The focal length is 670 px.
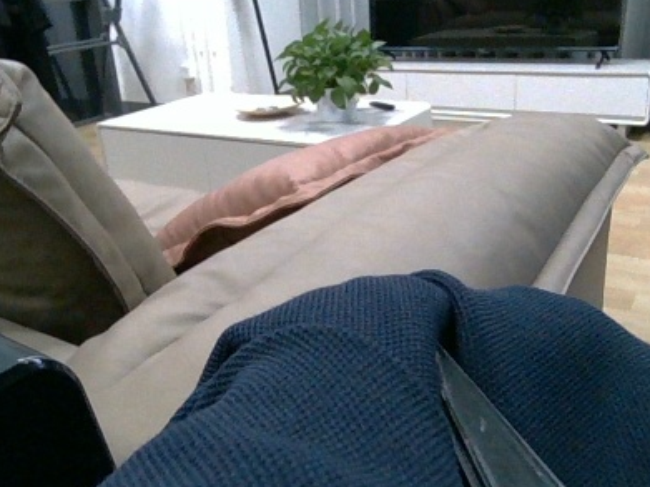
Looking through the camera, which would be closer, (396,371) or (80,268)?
(396,371)

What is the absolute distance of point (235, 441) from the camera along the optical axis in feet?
0.224

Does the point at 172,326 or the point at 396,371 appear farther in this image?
the point at 172,326

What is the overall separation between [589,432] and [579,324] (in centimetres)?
1.8

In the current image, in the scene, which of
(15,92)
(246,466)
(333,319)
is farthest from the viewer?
(15,92)

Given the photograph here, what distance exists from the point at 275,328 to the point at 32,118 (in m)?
0.482

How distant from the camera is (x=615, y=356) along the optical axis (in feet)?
0.362

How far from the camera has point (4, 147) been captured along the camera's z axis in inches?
19.35

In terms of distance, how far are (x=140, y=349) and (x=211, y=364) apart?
0.383 metres

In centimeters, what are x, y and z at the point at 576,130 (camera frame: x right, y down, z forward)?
(35.5, -16.0, 94.6)

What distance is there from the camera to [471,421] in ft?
0.253

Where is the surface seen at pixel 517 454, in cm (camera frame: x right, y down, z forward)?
(2.1, 2.3, 7.2)

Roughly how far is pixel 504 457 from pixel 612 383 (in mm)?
45

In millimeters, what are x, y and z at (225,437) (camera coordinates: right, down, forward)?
(-10, 20, 69)

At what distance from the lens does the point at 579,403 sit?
0.103m

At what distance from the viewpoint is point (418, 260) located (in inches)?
21.26

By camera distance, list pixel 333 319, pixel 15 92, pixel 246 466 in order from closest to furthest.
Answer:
pixel 246 466 < pixel 333 319 < pixel 15 92

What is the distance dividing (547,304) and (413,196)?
0.543 meters

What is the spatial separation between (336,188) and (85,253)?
1.275 ft

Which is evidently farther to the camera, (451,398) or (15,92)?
(15,92)

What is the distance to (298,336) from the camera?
86 mm

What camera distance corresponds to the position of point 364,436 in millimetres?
71

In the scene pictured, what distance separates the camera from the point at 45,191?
0.522 meters
